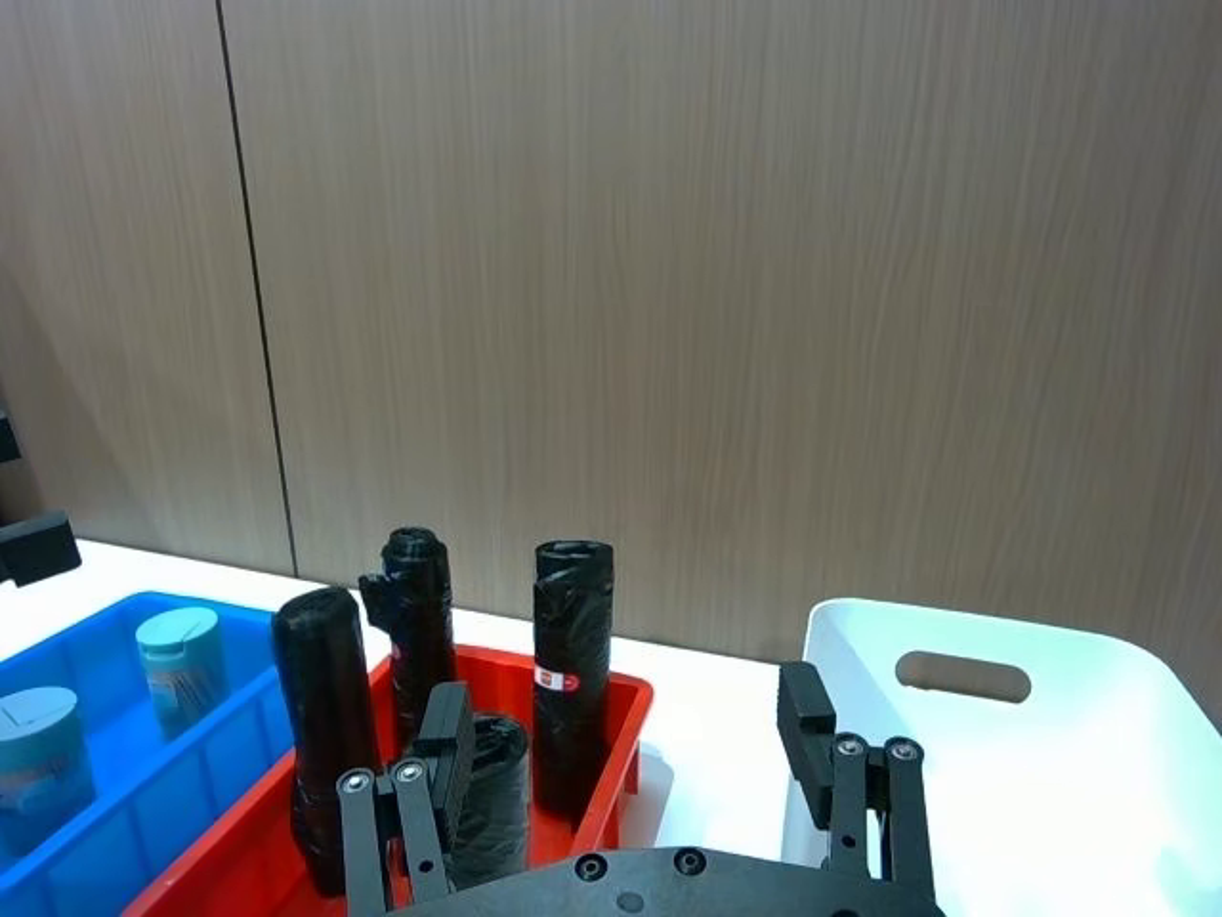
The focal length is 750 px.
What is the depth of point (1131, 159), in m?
0.449
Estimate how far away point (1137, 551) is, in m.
0.511
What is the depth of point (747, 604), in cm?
61.1
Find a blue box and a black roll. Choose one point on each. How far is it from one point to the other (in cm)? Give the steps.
Blue box: pixel (163, 791), depth ≈ 39.7 cm
Black roll: pixel (316, 629), depth ≈ 35.3 cm
Offset in the image plane ≈ 13.9 cm
Depth offset = 39.7 - 35.3 = 4.4 cm
Distance = √(offset in the image plane² + depth offset²) = √(13.9² + 4.4²) = 14.6 cm
